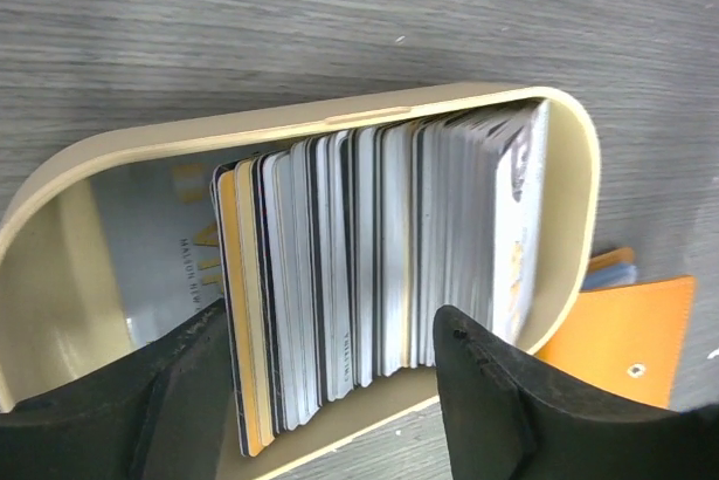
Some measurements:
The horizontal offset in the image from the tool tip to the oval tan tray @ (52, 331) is 7.3 cm left.
